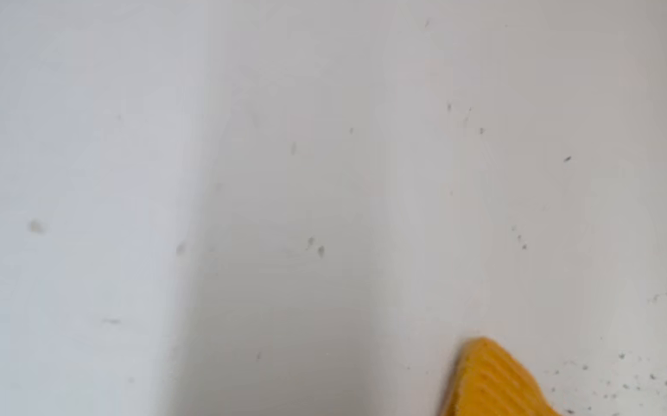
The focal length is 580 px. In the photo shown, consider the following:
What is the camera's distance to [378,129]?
147 mm

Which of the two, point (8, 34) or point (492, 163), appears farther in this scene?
point (492, 163)

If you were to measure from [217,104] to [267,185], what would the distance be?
0.019 m

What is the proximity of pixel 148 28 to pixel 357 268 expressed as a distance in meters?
0.063

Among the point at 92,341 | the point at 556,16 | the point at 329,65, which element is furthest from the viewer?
the point at 556,16

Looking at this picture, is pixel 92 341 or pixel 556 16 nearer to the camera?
pixel 92 341

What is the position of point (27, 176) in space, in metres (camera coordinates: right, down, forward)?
(-0.053, -0.004, 0.106)

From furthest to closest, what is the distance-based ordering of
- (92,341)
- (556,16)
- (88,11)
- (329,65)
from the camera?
(556,16) > (329,65) > (88,11) > (92,341)

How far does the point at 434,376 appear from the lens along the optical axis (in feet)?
0.431

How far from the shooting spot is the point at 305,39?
14.5 cm

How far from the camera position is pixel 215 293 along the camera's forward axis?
0.374 feet

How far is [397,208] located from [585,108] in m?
0.088

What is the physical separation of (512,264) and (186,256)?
8.8cm

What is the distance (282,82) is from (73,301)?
6.4 centimetres

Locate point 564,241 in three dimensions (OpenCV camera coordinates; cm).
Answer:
(6.8, 1.0, 16.9)

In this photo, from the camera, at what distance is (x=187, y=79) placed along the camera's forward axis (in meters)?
0.127

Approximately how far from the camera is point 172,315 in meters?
0.109

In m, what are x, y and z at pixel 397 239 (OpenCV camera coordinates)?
(0.016, 0.008, 0.139)

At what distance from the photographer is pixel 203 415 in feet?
0.344

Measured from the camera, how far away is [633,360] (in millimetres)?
168

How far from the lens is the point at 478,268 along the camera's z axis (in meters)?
0.149

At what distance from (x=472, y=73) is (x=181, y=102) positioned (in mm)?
85
